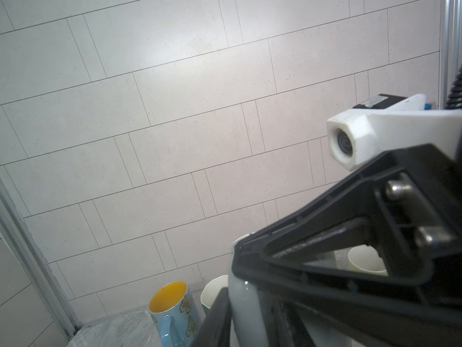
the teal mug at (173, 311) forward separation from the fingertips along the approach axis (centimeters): 18.1
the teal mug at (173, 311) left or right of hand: left
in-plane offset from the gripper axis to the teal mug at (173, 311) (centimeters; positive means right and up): -15.3, -29.6
